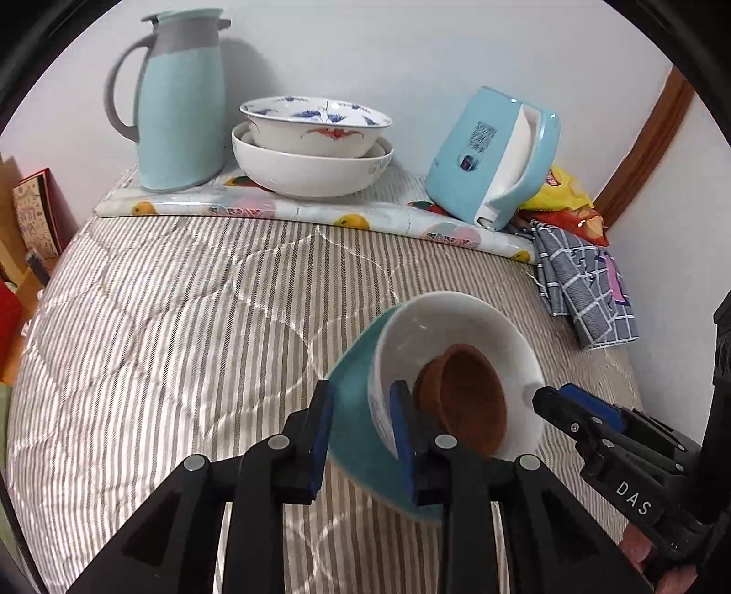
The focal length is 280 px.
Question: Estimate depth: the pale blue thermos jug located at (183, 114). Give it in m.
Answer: roughly 0.20 m

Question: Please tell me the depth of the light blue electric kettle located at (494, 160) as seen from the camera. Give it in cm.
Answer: roughly 28 cm

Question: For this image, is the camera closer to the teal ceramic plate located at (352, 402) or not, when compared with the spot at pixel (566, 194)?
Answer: yes

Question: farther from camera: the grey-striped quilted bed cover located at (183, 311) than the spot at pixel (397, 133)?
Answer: no

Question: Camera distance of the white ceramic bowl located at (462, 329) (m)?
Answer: roughly 0.18 m

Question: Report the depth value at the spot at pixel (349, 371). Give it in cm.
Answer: roughly 17 cm

